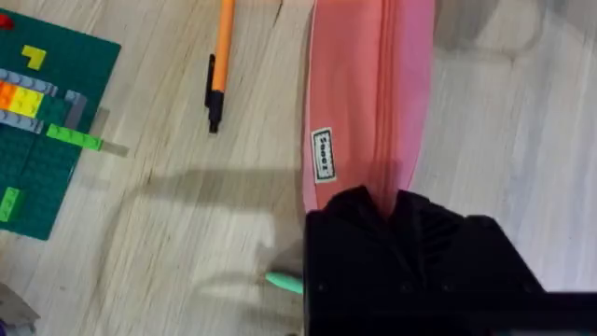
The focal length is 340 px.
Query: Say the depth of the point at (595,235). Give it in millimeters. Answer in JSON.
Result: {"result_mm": 291}
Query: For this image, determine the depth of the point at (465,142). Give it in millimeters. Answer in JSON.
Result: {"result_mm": 291}
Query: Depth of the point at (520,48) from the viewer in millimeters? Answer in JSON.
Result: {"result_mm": 307}
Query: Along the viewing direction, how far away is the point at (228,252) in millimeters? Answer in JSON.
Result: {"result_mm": 263}
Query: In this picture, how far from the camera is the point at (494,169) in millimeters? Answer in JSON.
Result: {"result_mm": 290}
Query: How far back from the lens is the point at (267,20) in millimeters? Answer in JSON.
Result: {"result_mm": 289}
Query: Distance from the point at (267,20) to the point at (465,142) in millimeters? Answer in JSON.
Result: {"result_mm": 199}
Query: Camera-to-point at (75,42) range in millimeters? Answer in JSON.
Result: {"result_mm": 271}
